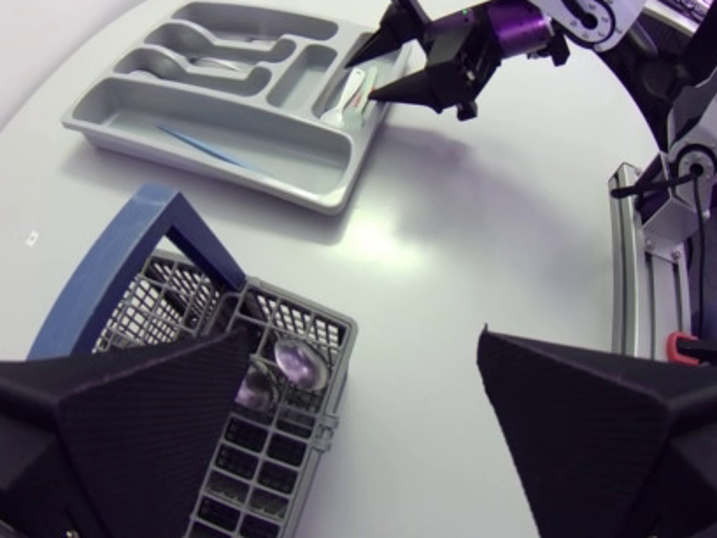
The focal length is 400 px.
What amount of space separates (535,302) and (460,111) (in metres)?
0.204

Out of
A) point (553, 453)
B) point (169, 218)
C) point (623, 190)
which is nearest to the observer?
point (553, 453)

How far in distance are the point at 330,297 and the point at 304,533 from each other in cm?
19.5

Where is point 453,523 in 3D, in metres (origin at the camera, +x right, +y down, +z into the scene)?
(0.071, 0.195, 0.252)

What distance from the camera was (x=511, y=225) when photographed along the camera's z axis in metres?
0.369

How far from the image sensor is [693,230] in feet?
0.956

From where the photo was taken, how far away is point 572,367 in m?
0.065

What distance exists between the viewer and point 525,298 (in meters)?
0.335

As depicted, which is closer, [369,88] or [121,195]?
[121,195]

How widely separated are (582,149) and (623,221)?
0.124 meters

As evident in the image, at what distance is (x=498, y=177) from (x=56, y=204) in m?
0.504

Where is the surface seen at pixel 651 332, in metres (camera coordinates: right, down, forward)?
(0.263, 0.063, 0.285)

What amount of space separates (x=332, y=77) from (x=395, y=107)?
0.271ft

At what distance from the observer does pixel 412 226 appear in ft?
1.192

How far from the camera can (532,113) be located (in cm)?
44.6

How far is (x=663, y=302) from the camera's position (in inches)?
11.50

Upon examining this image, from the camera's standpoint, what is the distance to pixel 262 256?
1.133 feet

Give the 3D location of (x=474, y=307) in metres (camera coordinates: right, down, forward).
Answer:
(0.099, 0.034, 0.331)

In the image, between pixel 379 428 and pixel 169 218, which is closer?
pixel 169 218

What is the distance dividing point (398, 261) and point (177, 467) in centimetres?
29.1

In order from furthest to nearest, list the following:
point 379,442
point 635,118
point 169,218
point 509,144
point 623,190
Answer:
point 635,118
point 509,144
point 623,190
point 379,442
point 169,218

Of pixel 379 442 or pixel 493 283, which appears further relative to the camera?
pixel 493 283

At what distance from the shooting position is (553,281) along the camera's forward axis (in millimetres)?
344
